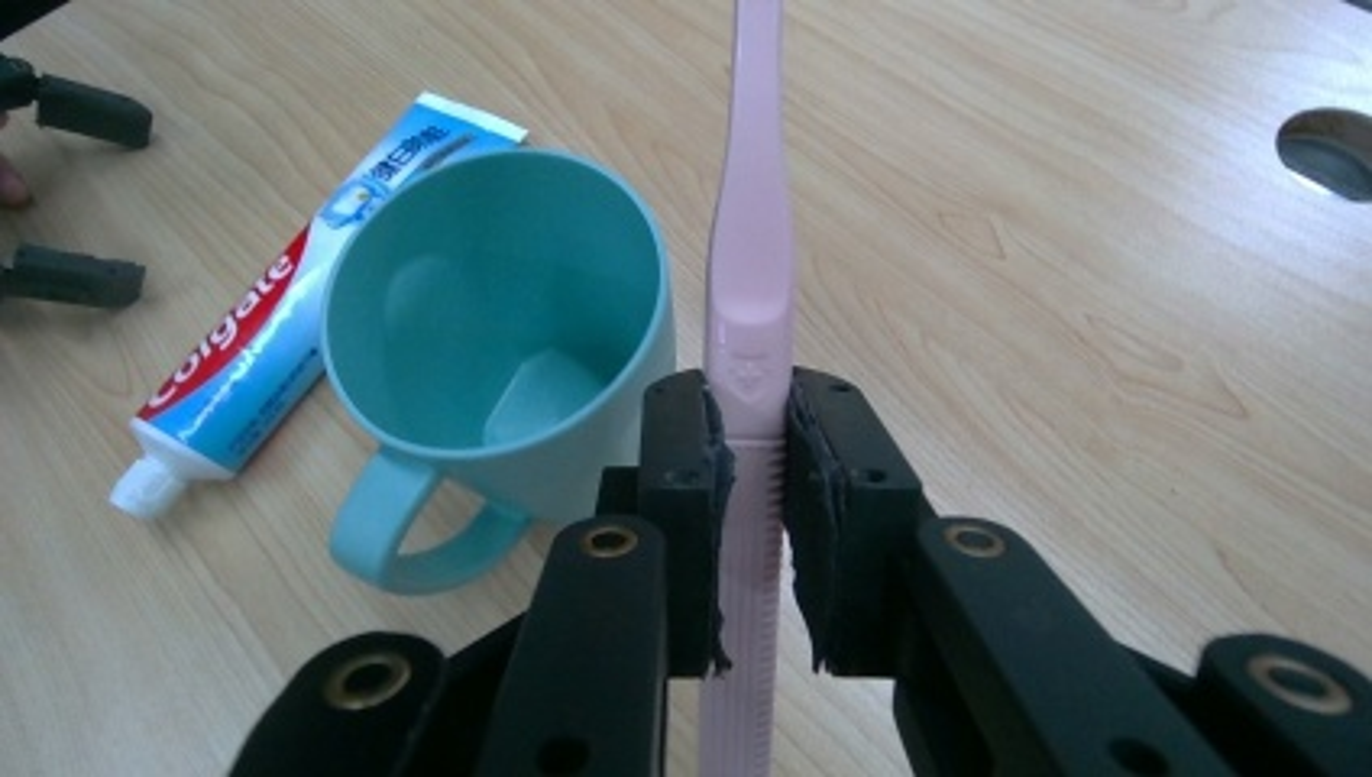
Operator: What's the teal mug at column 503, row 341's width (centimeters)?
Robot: Best guess: 8.3 cm.
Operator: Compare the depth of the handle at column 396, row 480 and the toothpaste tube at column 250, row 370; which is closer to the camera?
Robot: The handle is closest.
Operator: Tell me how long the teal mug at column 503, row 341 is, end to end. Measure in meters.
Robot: Somewhere around 0.120 m.
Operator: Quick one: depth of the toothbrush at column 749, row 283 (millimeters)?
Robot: It's roughly 87 mm from the lens.
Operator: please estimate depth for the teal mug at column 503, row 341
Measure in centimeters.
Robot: 24.8 cm or so.
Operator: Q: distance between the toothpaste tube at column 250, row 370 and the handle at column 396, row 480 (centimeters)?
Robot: The distance is about 13.0 cm.
